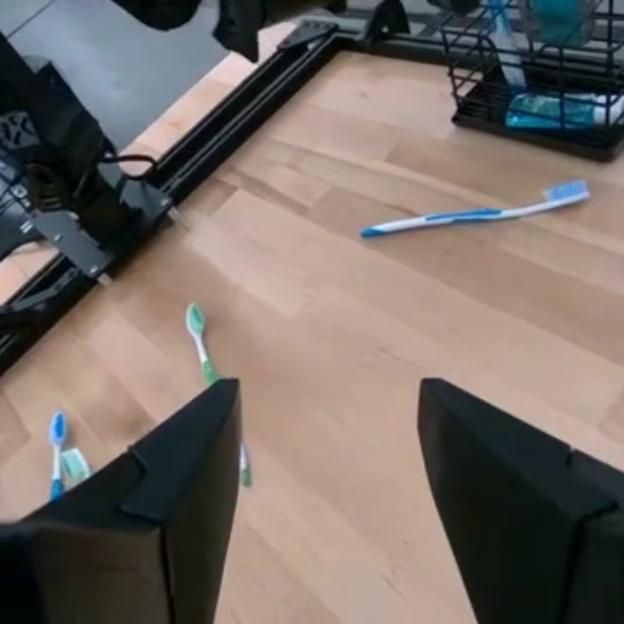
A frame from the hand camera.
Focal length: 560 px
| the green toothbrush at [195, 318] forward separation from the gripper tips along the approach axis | 38.8 cm |
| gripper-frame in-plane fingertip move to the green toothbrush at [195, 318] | 9.2 cm to the left, 13.7 cm down |
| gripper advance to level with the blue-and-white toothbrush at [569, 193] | 35.8 cm |
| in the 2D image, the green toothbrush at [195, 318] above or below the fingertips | above |
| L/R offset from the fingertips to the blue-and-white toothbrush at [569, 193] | 21.9 cm to the right |
